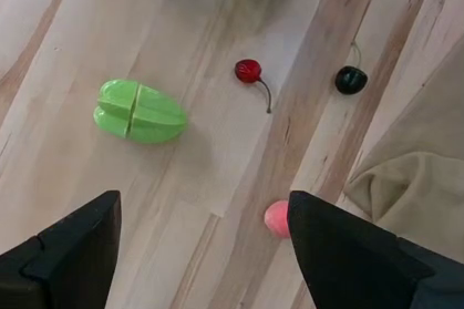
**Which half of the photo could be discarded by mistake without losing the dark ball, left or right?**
left

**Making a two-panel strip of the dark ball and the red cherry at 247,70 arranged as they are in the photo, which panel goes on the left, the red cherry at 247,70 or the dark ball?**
the red cherry

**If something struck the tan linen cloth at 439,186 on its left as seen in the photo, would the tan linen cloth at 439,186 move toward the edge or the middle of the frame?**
the edge

